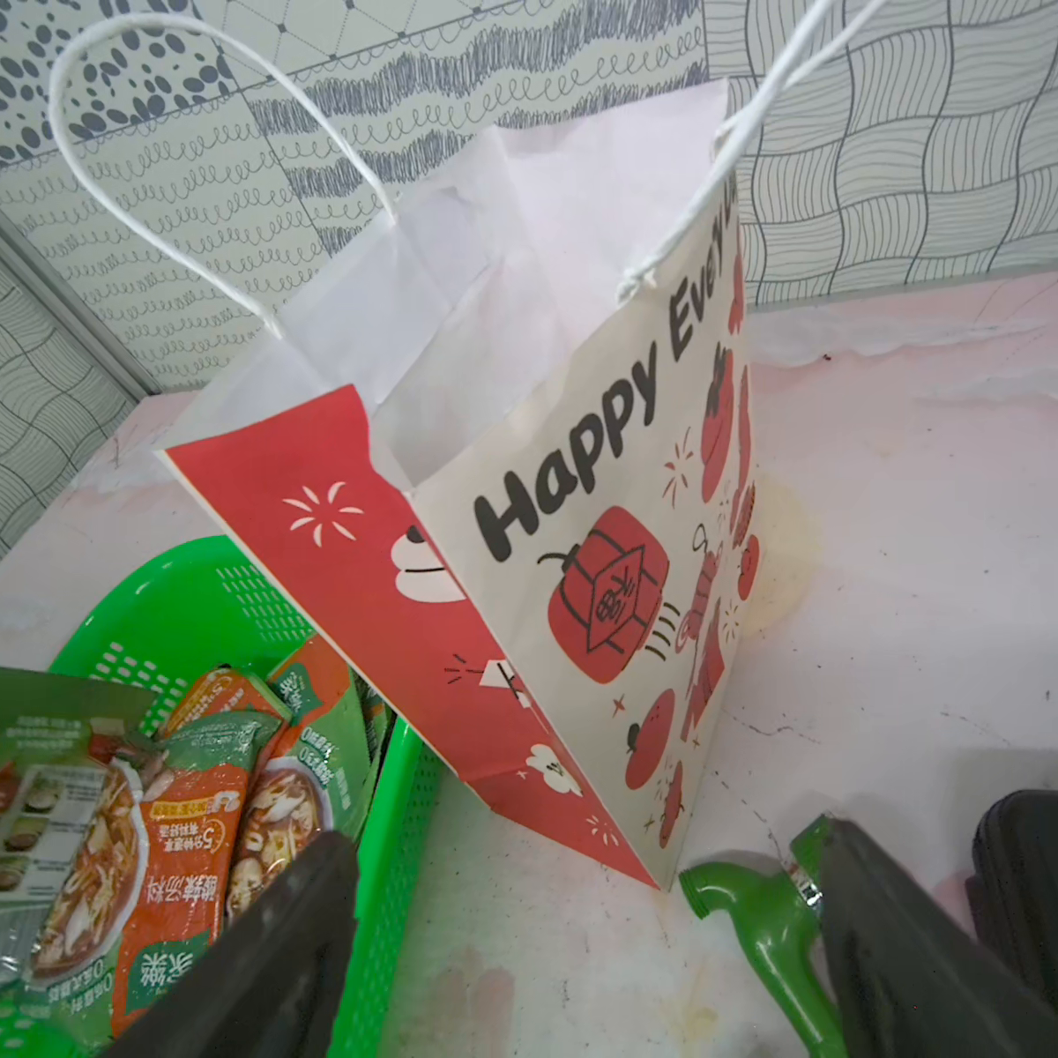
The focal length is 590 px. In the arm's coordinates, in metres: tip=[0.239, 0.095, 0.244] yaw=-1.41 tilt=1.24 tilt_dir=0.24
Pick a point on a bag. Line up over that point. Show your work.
Bag: pixel (414, 501)
Going straight down, the gripper lands at: (709, 1026)
Offset right in the image ~ -0.027 m
Offset up in the image ~ 0.053 m
Image right, in the arm's axes = (cos(yaw), sin(yaw)) = (cos(-1.41), sin(-1.41)) = (0.160, -0.987)
Image up, in the arm's axes = (-sin(yaw), cos(yaw)) = (0.987, 0.160)
Move = offset right * image right + offset up * image up = -0.027 * (0.160, -0.987) + 0.053 * (0.987, 0.160) = (0.048, 0.035) m
Target = tip + move = (0.239, 0.095) + (0.048, 0.035) = (0.287, 0.130) m
Distance to move = sqrt(0.048**2 + 0.035**2) = 0.059 m
Already lined up (within 0.02 m)? 0.059 >= 0.02, so no
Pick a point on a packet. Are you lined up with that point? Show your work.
Packet: pixel (138, 909)
Going straight down, the gripper lands at: (709, 1026)
Offset right in the image ~ -0.266 m
Offset up in the image ~ 0.040 m
Image right, in the arm's axes = (cos(yaw), sin(yaw)) = (cos(-1.41), sin(-1.41)) = (0.160, -0.987)
Image up, in the arm's axes = (-sin(yaw), cos(yaw)) = (0.987, 0.160)
Move = offset right * image right + offset up * image up = -0.266 * (0.160, -0.987) + 0.040 * (0.987, 0.160) = (-0.003, 0.269) m
Target = tip + move = (0.239, 0.095) + (-0.003, 0.269) = (0.236, 0.364) m
Distance to move = sqrt((-0.003)**2 + 0.269**2) = 0.269 m
Lined up (within 0.02 m)? 0.269 >= 0.02, so no
